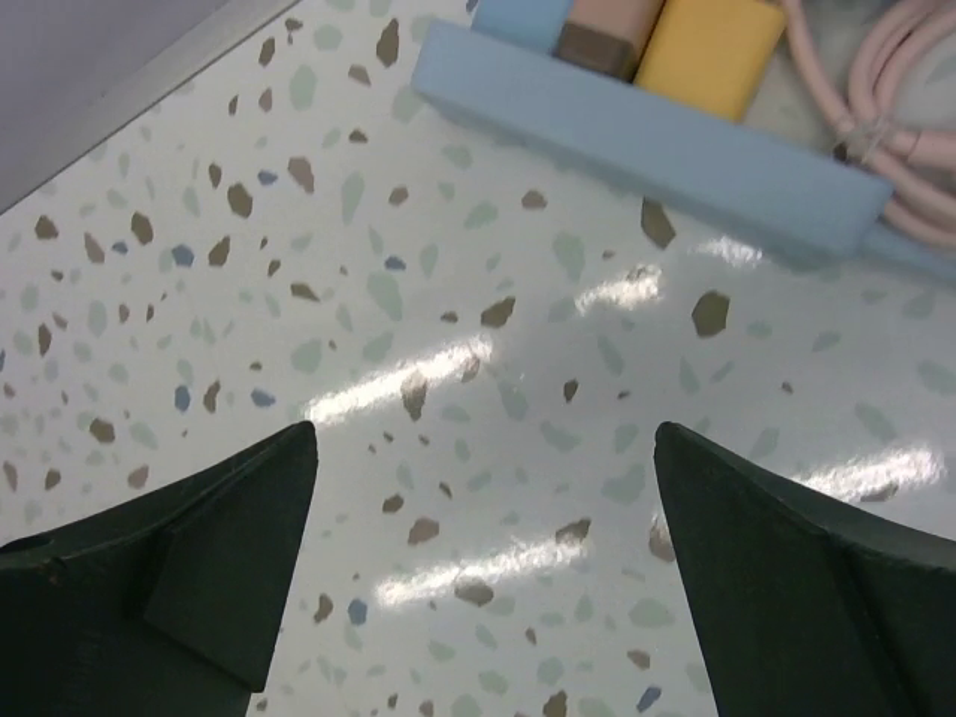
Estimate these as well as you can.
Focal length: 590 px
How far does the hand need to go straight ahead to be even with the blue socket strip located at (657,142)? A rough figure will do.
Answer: ~0.10 m.
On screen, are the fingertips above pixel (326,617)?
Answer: Yes.
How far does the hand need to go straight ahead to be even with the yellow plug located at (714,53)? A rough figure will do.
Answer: ~0.13 m.
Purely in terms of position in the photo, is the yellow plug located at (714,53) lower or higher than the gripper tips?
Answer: Higher.
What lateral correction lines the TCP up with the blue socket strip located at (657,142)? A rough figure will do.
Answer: 0.06 m to the right.
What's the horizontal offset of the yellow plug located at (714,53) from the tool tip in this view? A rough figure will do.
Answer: 0.08 m to the right.
